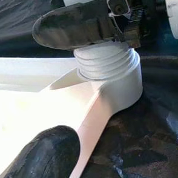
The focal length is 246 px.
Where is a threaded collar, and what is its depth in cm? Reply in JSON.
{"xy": [105, 66], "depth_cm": 18.3}
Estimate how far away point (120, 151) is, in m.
0.180
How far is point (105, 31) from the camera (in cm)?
14.7
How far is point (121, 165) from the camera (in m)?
0.170
